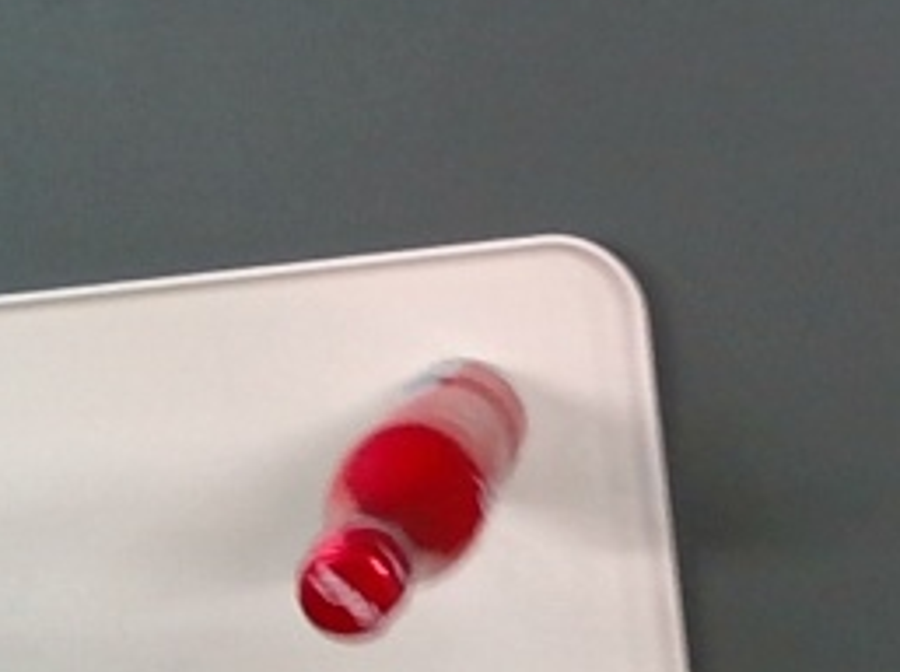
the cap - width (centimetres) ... 2.8
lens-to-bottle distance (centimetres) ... 39.8
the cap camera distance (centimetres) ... 35.0
